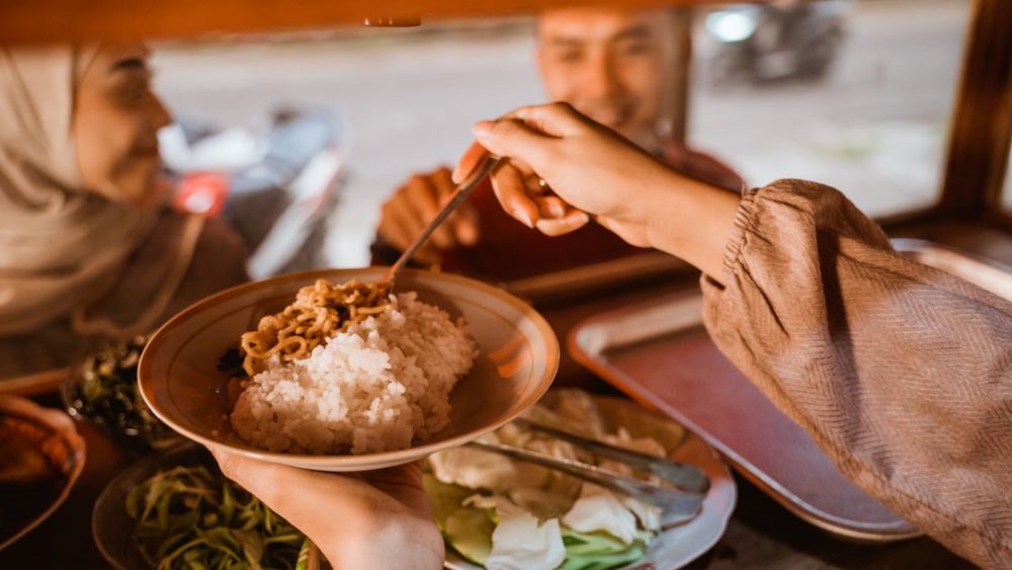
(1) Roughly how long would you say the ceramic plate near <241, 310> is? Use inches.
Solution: 8.9 in.
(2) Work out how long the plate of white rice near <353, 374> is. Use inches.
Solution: 8.5 in.
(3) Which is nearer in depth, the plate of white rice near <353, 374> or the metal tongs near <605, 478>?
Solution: The plate of white rice.
